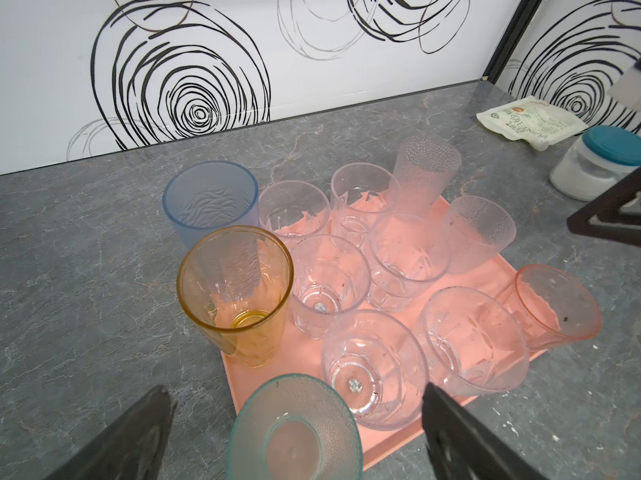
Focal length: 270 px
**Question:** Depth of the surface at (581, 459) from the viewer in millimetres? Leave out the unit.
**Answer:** 276

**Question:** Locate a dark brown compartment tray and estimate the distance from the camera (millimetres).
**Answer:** dark brown compartment tray not found

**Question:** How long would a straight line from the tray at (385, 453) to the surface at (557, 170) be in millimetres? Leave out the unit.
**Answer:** 525

